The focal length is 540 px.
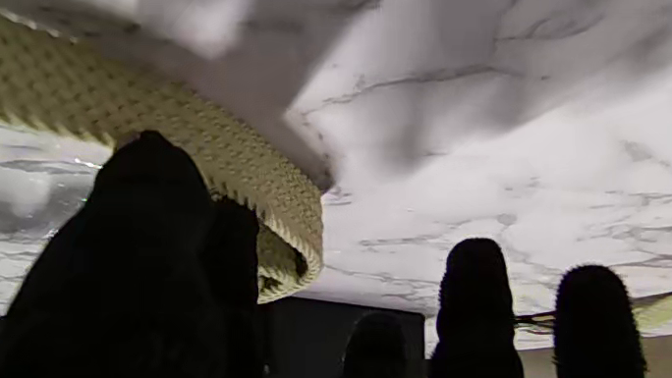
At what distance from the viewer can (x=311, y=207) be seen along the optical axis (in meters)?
0.19

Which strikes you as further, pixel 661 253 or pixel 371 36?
pixel 661 253

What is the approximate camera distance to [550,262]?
0.29m

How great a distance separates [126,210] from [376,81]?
0.09 metres

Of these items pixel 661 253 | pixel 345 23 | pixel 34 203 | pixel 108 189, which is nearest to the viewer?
pixel 108 189

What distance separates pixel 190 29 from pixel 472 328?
99mm

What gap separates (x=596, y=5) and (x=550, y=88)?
0.03m

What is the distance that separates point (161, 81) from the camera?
142mm

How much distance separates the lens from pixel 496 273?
0.14 m

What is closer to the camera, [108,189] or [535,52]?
[108,189]

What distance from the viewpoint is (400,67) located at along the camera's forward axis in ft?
0.45

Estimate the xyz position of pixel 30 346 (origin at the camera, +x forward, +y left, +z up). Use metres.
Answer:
(0.061, 0.035, -0.018)

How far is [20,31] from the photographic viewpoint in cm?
12.0

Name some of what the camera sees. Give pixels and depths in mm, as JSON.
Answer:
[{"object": "loose strap", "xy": [68, 94], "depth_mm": 123}]

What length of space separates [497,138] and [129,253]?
12.7 cm

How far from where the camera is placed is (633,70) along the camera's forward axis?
132 millimetres

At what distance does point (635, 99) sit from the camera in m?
0.14

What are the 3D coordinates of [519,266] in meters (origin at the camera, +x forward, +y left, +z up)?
(0.301, -0.103, -0.044)
